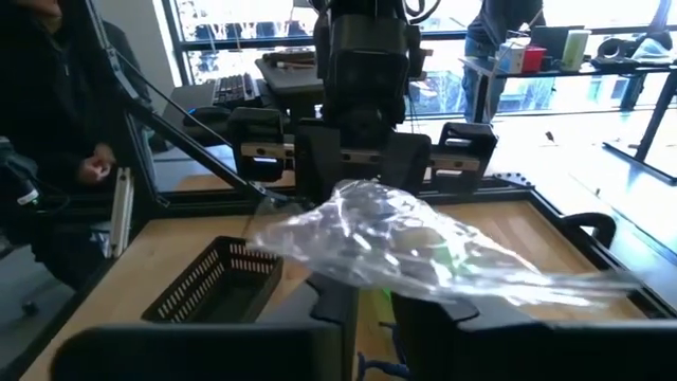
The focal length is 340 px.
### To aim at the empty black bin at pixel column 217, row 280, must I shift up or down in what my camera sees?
Down.

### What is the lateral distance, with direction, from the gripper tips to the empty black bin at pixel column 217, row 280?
Left 7 in.

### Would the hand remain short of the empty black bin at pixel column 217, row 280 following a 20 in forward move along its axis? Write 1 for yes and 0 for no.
0

